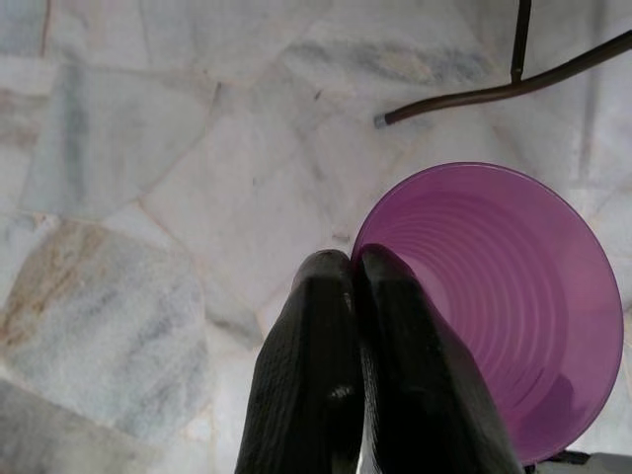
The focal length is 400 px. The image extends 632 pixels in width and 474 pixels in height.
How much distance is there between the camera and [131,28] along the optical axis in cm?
83.2

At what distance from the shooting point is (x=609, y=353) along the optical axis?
10.0cm

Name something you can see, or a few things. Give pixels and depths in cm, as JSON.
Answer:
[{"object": "purple plastic cup", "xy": [505, 307], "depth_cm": 13.6}]

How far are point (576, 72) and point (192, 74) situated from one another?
2.213ft

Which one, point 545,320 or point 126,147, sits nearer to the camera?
point 545,320

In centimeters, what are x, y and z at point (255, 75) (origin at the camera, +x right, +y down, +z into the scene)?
(-13.4, -32.2, 79.5)

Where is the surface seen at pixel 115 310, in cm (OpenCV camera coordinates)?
(-37.7, 13.5, 71.9)

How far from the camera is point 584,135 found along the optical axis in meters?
0.719

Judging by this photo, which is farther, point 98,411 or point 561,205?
point 98,411

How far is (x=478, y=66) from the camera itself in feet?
2.554

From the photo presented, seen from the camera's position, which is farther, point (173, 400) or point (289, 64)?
point (289, 64)

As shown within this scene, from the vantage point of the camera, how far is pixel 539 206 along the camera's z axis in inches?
4.52

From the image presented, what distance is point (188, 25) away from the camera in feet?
2.713

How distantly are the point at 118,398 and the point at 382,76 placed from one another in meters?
0.770

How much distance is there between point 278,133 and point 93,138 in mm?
382

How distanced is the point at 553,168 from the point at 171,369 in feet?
2.513

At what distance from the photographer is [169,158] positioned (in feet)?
2.526

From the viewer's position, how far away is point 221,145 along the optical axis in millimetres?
765
